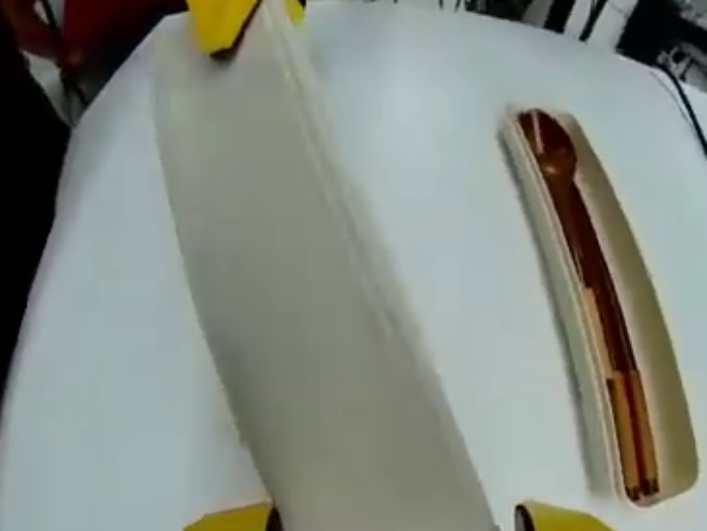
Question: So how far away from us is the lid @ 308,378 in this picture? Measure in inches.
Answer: 3.8

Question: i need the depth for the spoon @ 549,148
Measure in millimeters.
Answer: 224

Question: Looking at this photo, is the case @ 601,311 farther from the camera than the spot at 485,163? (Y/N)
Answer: N

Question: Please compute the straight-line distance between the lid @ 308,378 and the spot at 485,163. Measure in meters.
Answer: 0.186

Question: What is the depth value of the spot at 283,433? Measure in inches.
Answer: 3.9

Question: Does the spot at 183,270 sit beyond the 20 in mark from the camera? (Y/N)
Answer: N

